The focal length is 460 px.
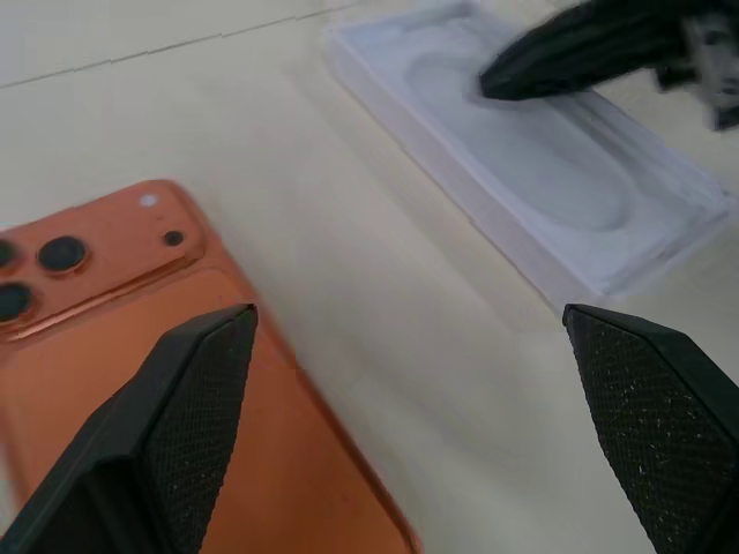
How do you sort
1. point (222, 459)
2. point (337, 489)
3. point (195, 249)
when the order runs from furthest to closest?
point (195, 249) → point (337, 489) → point (222, 459)

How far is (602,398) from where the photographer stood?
0.284 ft

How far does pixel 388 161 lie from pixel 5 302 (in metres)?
0.153

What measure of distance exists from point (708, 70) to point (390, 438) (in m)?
0.174

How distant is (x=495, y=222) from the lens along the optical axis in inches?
7.35

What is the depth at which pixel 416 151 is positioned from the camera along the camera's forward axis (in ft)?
0.687

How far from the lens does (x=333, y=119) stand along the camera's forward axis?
225 mm

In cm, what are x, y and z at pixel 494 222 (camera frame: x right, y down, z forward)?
(5.1, -2.3, 18.7)

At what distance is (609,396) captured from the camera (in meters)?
0.084

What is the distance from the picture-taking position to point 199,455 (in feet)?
0.228

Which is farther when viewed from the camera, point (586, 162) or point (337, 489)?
point (586, 162)

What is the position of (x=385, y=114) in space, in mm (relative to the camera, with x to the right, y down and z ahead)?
(7, -79, 220)

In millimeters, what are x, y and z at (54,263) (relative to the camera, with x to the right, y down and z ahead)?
(-101, -5, 144)

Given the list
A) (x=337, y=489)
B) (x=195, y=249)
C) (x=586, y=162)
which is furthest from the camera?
(x=586, y=162)

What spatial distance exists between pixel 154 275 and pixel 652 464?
0.476 ft

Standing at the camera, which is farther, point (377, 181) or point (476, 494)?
point (377, 181)

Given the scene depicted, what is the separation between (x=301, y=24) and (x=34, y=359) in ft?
0.763

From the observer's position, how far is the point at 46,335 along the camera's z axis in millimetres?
139

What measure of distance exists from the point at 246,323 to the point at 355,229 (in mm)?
96

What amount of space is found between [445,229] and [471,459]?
92mm

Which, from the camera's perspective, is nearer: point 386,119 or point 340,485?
point 340,485

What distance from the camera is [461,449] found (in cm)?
14.2

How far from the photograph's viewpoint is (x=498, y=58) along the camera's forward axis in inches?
8.18
